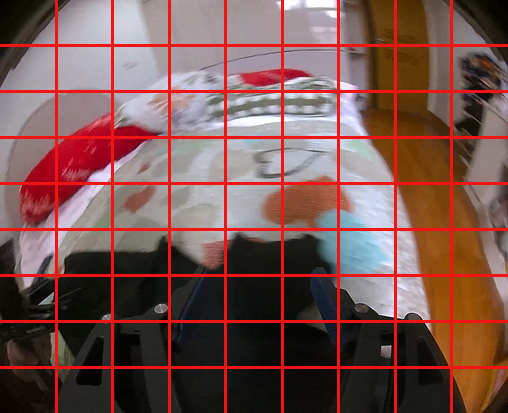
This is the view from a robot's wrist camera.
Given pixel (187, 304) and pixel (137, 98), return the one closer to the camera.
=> Pixel (187, 304).
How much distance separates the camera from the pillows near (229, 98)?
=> About 51.2 cm.
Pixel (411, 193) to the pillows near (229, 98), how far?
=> About 109.1 cm.
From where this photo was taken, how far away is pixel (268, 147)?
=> About 37.7 cm.
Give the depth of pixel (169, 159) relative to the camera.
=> About 43.9 cm.
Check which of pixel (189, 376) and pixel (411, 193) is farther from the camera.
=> Pixel (411, 193).
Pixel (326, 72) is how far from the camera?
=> About 137.7 cm.
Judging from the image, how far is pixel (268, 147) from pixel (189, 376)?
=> About 38.9 cm.
